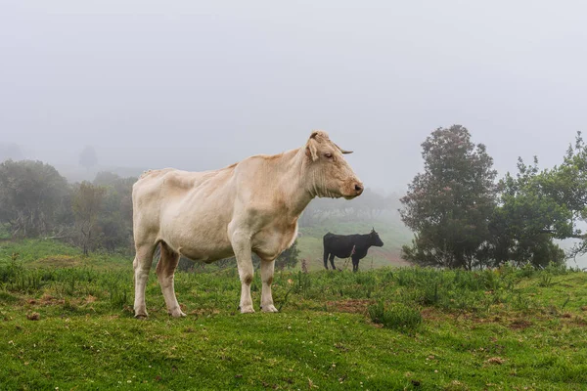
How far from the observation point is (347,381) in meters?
5.62

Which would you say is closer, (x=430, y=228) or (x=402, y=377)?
(x=402, y=377)

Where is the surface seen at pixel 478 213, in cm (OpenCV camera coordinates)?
(1115, 109, 2792)

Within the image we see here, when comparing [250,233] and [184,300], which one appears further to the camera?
[184,300]

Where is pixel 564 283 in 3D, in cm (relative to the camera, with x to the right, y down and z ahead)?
(811, 265, 1391)

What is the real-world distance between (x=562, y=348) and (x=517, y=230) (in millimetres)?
22002

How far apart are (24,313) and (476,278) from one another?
1177 centimetres

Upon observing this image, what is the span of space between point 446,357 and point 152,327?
4.35 meters

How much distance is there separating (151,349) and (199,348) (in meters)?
0.59

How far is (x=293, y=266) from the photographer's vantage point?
35.0m

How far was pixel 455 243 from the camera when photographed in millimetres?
28609

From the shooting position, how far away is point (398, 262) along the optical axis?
191 feet

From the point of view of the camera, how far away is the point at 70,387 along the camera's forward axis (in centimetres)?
472

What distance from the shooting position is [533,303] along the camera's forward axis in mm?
11078

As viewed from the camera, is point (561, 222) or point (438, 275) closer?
point (438, 275)

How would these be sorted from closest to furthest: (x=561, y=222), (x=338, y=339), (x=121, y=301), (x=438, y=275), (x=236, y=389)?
(x=236, y=389) < (x=338, y=339) < (x=121, y=301) < (x=438, y=275) < (x=561, y=222)

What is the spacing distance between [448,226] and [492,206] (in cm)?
324

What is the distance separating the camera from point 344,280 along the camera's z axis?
14.7 metres

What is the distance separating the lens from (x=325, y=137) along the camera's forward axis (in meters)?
7.86

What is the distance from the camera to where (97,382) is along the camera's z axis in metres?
4.88

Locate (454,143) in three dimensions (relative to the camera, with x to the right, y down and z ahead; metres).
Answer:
(10.17, -3.31, 29.34)

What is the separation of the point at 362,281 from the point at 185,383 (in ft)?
32.5

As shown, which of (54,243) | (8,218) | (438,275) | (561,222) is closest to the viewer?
(438,275)
